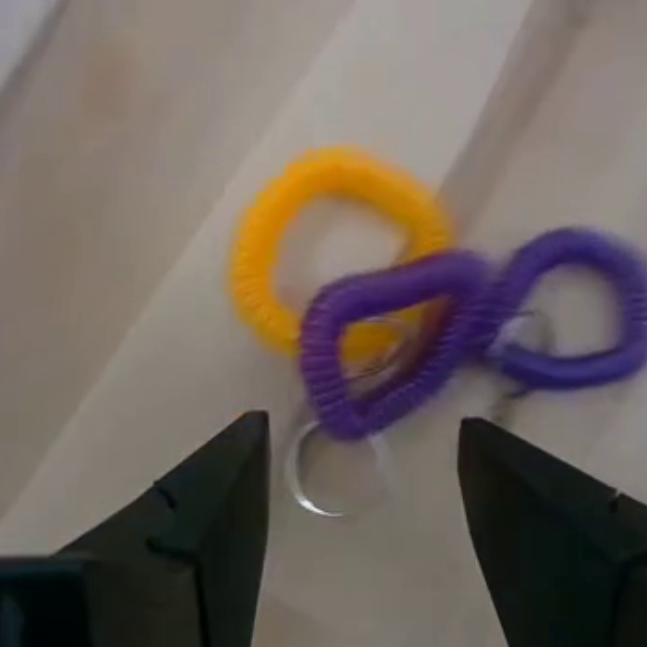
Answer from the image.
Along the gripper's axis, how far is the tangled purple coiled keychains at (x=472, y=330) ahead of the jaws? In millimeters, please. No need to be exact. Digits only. 47
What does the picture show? A black two-fingered gripper is held over a yellow coil and purple coils with metal rings, lying on a pale surface.
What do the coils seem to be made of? They seem to be made of flexible plastic.
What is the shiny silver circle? It looks like a metal key ring.
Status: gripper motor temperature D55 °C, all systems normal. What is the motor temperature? D55 °C
